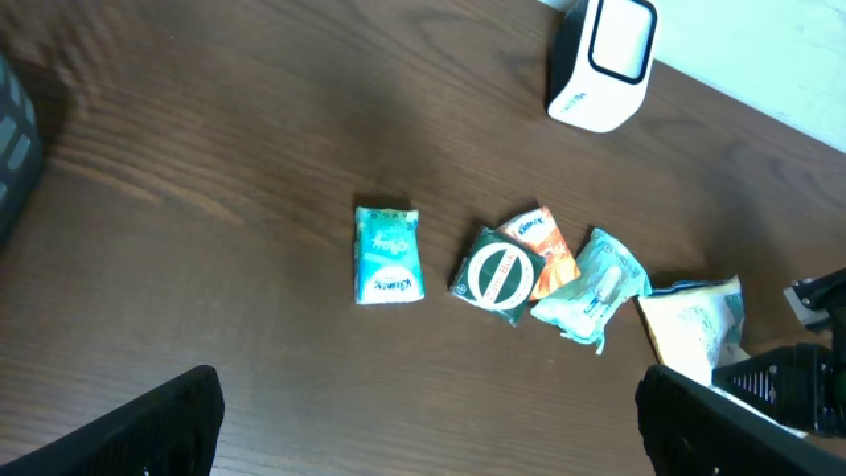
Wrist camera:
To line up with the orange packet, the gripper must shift right.
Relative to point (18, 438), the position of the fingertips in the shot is higher.
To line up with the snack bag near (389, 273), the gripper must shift left.
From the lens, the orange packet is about 38.9 cm away.
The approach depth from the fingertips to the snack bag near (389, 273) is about 21.4 cm.
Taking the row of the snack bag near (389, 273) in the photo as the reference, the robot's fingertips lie below it.
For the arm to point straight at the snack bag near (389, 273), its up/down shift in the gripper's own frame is 9.7 cm down.
